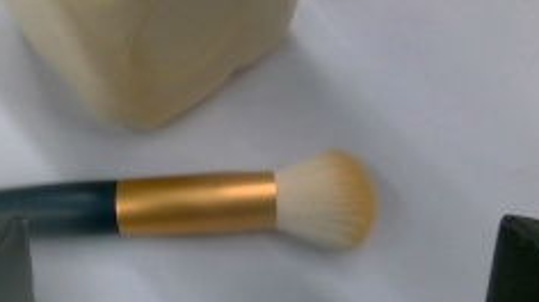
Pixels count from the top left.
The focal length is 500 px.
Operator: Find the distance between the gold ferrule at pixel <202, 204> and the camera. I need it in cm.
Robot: 14.2
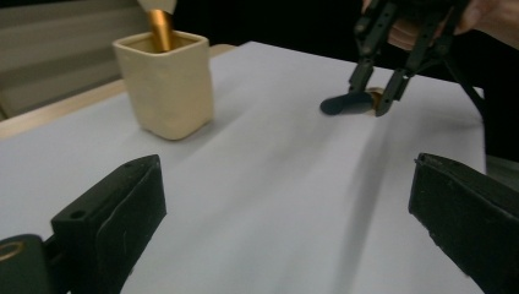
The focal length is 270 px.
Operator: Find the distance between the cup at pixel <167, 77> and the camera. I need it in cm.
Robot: 27.3
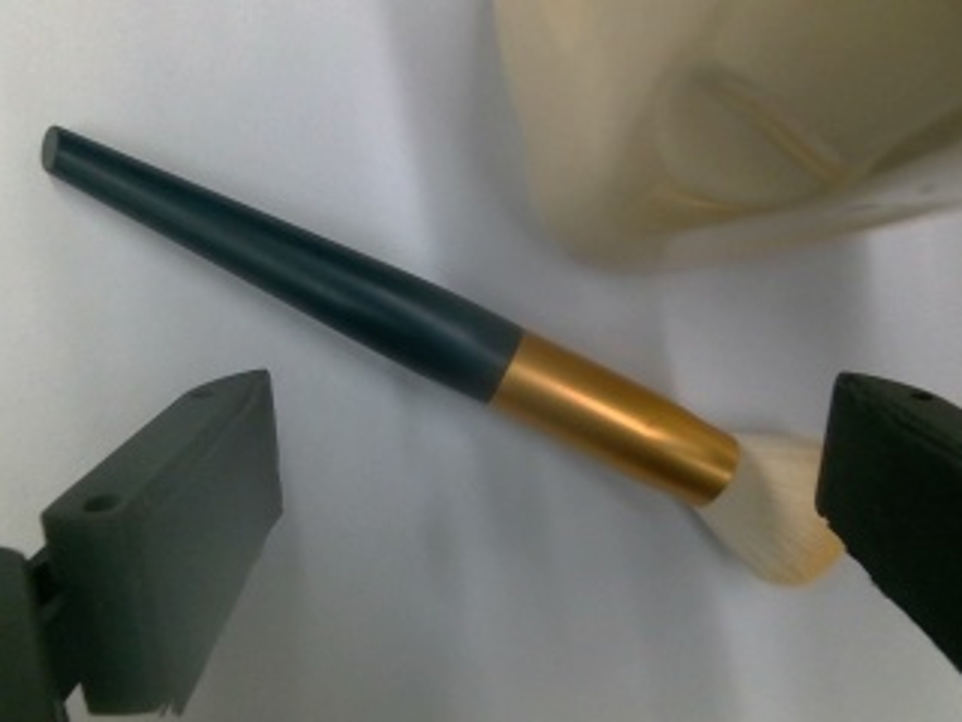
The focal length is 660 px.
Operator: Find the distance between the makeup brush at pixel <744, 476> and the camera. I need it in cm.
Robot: 12.0
